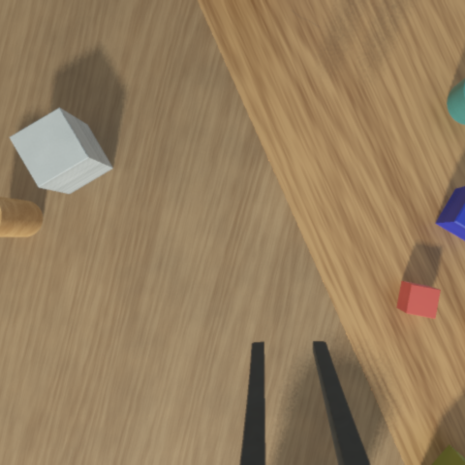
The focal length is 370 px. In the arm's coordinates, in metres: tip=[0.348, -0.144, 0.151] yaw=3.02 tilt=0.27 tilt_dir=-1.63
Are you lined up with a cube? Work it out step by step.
Cube: pixel (418, 299)
Going straight down, the gripper lands at: (280, 300)
Offset right in the image: about 0.088 m
Offset up in the image: about 0.003 m
Image right, in the arm's axes = (cos(yaw), sin(yaw)) = (cos(3.02), sin(3.02)) = (-0.993, 0.121)
Image up, in the arm's axes = (-sin(yaw), cos(yaw)) = (-0.121, -0.993)
Move = offset right * image right + offset up * image up = 0.088 * (-0.993, 0.121) + 0.003 * (-0.121, -0.993) = (-0.088, 0.008) m
Target = tip + move = (0.348, -0.144) + (-0.088, 0.008) = (0.260, -0.136) m
Length of the move = sqrt((-0.088)^2 + 0.008^2) = 0.088 m
Lined up (within 0.02 m)? 0.088 >= 0.02, so no
